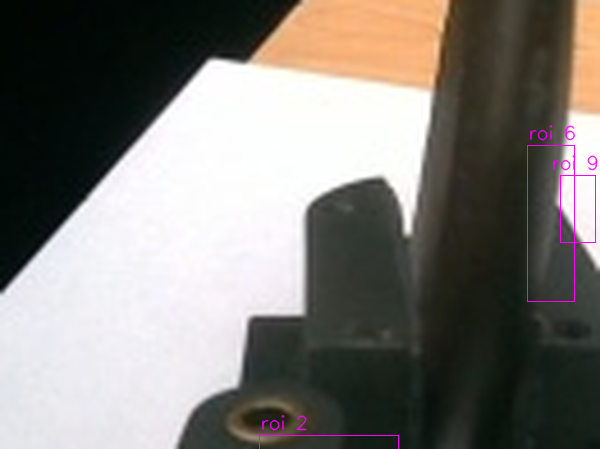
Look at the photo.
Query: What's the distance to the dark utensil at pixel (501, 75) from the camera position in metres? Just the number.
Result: 0.070
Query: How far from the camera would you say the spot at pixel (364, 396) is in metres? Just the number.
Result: 0.077
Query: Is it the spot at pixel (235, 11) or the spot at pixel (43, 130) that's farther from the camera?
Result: spot at pixel (235, 11)
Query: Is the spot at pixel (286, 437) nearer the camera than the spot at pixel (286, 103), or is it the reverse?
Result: spot at pixel (286, 437)
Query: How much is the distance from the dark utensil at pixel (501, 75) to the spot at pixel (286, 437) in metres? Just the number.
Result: 0.030
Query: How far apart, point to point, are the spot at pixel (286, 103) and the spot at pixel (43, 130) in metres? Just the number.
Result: 0.728
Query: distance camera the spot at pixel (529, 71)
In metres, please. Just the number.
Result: 0.070
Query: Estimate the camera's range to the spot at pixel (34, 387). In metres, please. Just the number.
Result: 0.510
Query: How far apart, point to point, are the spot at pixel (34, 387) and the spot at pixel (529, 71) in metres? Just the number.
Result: 0.475
